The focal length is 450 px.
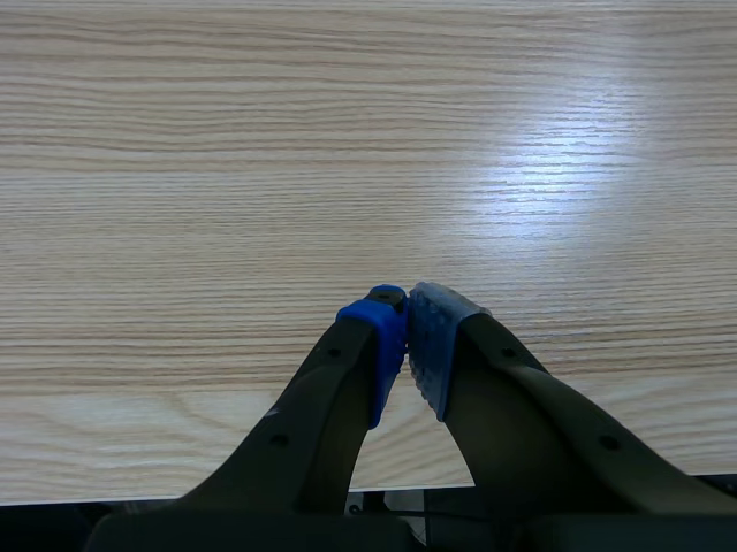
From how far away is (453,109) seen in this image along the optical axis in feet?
0.624

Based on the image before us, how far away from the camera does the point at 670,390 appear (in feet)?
0.539

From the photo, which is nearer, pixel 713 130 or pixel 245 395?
pixel 245 395

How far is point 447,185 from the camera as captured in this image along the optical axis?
0.595 feet

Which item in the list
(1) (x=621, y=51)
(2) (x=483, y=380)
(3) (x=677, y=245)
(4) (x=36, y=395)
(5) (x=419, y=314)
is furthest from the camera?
(1) (x=621, y=51)

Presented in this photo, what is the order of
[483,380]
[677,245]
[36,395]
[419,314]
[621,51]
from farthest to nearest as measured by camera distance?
[621,51] → [677,245] → [36,395] → [419,314] → [483,380]

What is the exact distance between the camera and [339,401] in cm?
7.8

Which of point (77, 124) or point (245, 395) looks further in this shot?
point (77, 124)

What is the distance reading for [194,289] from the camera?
168mm

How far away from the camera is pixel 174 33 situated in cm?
19.5

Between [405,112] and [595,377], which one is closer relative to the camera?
[595,377]

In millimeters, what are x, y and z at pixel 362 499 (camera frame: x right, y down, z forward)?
(-4, 74, 155)

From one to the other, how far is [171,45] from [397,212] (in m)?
0.124

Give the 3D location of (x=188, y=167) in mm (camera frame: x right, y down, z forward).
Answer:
(-74, -47, 180)

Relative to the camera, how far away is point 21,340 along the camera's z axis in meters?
0.161

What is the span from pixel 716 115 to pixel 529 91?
0.082m

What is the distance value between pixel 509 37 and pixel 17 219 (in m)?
0.217

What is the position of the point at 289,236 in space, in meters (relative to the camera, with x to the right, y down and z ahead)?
(-0.032, -0.019, 0.174)

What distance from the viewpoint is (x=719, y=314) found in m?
0.172

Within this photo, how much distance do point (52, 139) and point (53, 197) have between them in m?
0.026

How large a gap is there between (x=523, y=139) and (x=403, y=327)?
0.111 meters

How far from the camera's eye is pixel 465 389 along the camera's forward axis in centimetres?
10.0

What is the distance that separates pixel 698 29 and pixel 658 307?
0.135m
